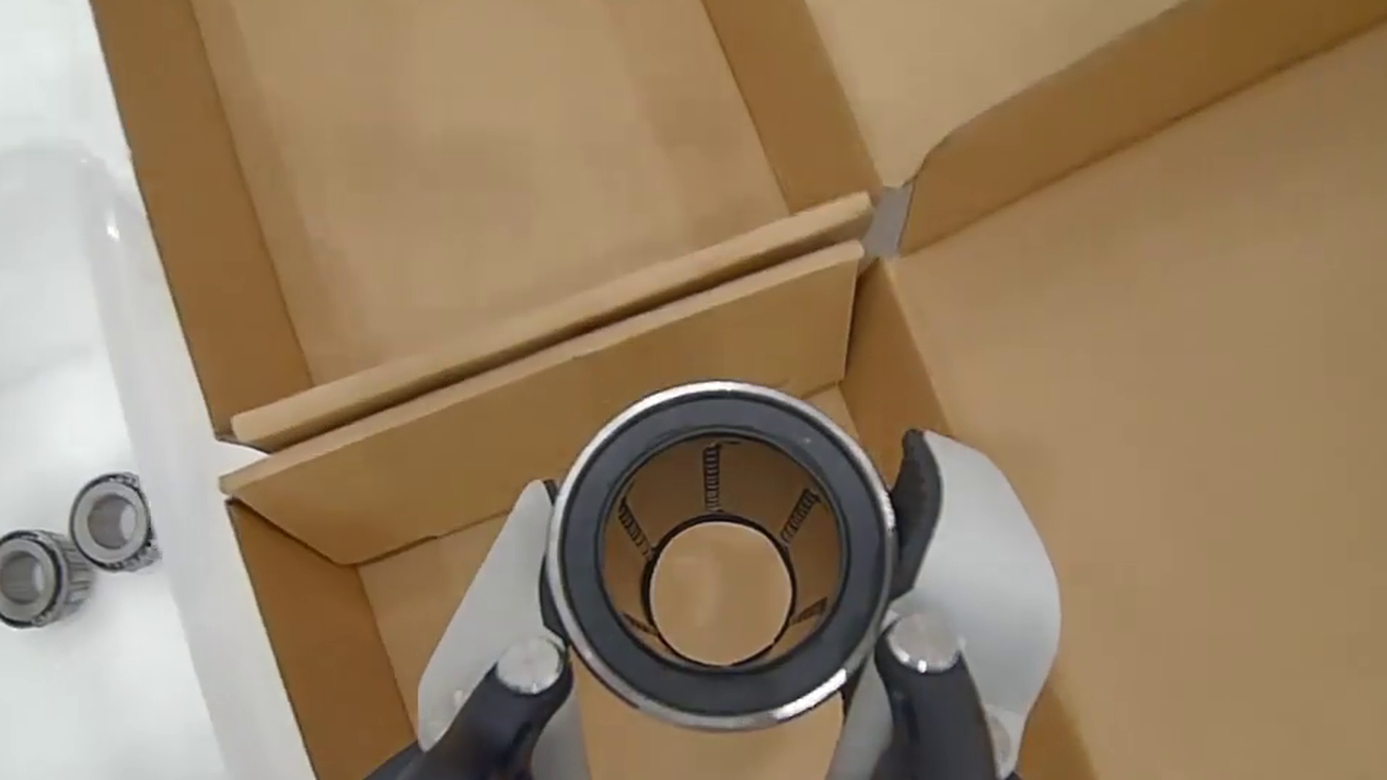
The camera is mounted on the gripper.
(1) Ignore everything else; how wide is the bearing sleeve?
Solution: 4.8 cm
